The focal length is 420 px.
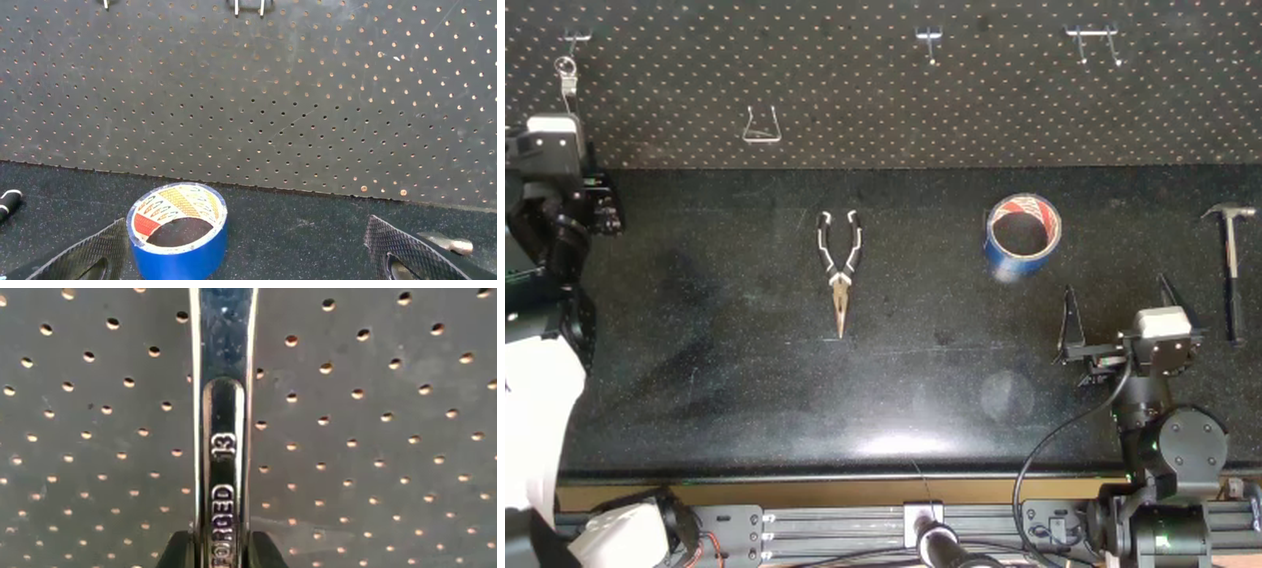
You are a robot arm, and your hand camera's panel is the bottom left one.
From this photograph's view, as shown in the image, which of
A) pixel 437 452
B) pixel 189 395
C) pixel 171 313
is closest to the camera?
pixel 171 313

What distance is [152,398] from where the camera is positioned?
17.3 centimetres

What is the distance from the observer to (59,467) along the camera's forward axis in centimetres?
19.8

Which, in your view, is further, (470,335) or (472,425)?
(472,425)

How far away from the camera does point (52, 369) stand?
163 millimetres

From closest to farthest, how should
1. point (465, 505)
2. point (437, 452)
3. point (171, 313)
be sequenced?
1. point (171, 313)
2. point (437, 452)
3. point (465, 505)

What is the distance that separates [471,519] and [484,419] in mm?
68

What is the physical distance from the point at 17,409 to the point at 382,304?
6.04 inches

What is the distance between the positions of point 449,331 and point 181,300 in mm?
97

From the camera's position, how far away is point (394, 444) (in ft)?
0.63

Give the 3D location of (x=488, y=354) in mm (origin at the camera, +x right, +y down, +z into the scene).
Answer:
(89, -27, 164)

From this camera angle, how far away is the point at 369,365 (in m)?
0.17

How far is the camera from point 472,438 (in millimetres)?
191

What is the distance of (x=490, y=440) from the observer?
19.2 centimetres

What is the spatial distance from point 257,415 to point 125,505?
0.09 metres

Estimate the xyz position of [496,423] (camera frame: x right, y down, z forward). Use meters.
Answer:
(0.103, -0.003, 0.186)

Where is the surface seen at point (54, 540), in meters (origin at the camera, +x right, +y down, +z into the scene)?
(-0.112, 0.064, 0.236)

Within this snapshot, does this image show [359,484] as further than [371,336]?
Yes

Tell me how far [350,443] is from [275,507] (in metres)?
0.05

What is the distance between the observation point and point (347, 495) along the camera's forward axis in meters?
0.21

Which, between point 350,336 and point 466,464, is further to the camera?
point 466,464

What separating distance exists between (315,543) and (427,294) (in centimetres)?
14.5

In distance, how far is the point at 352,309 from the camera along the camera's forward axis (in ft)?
0.49
